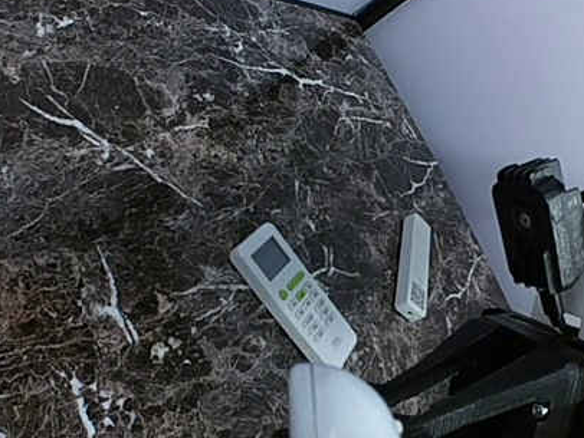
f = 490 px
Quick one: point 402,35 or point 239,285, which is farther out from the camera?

Point 402,35.

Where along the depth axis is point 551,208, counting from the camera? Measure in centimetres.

17.2 cm.

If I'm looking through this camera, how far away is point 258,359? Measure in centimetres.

37.9 cm.

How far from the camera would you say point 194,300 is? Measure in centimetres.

36.3 cm.

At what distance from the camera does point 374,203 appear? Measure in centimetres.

60.2 cm.

